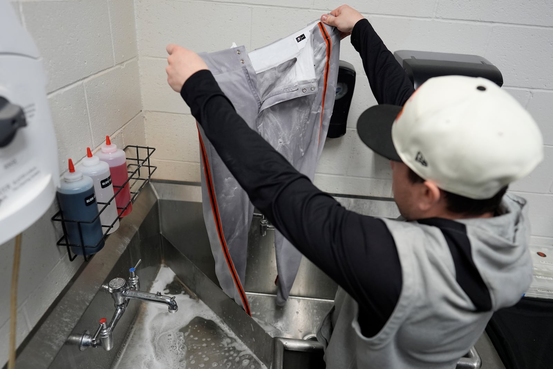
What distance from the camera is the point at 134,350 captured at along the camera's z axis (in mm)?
1028

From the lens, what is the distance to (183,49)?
73 centimetres

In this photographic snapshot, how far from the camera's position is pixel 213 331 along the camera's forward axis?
1.09 metres

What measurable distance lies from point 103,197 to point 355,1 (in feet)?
3.15

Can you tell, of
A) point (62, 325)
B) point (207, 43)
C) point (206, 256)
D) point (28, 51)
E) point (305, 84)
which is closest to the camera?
point (28, 51)

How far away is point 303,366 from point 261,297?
1.79ft

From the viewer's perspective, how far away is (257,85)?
3.23 ft

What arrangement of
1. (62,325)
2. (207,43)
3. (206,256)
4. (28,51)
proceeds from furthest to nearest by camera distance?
1. (206,256)
2. (207,43)
3. (62,325)
4. (28,51)

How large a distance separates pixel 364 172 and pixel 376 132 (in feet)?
2.46

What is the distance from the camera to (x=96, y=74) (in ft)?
3.21

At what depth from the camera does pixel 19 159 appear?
47cm

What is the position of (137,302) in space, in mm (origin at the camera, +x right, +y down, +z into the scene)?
(-441, 373, 1124)

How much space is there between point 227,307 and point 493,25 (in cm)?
125

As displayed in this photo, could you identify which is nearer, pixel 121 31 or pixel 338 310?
pixel 338 310

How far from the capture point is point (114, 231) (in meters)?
1.05

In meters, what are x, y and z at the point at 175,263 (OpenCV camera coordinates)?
(-0.37, 0.29, 1.31)

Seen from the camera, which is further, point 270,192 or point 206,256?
point 206,256

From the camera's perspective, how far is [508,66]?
4.03 feet

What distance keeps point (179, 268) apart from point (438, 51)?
1.19m

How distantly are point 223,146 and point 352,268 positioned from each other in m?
0.31

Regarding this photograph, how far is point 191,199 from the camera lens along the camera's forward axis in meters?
1.42

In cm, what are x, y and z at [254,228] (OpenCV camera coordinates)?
(-9, 18, 142)

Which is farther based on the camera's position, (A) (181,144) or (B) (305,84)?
(A) (181,144)
